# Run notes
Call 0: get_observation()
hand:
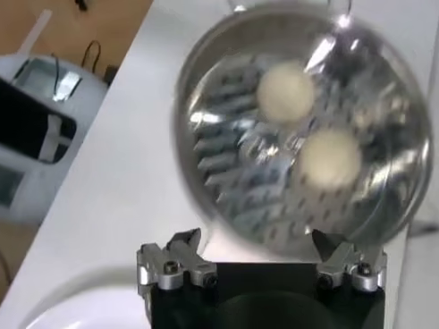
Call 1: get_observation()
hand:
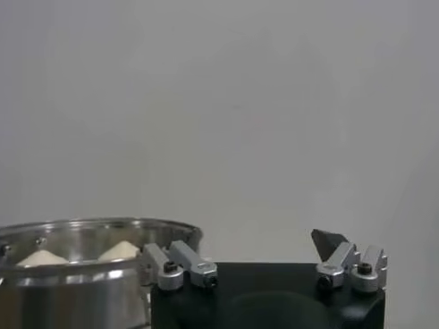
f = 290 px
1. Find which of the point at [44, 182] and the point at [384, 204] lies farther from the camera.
The point at [44, 182]
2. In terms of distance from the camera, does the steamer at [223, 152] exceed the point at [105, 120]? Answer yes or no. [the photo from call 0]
No
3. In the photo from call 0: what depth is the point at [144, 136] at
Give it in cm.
51.4 centimeters
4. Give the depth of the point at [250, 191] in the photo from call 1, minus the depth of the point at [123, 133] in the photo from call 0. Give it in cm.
12.6 centimeters
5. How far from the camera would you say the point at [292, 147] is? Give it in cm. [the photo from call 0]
37.8 centimeters
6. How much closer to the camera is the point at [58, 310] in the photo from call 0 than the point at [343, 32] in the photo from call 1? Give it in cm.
17.2 centimeters
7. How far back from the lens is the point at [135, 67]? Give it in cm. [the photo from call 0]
54.4 centimeters
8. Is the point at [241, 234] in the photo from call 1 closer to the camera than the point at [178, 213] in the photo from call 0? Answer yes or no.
No
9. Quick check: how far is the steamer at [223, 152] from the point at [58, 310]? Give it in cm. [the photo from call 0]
32.1 centimeters
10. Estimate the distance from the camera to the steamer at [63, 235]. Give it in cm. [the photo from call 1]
51.1 centimeters
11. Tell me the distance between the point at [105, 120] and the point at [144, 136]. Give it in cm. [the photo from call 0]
7.1 centimeters
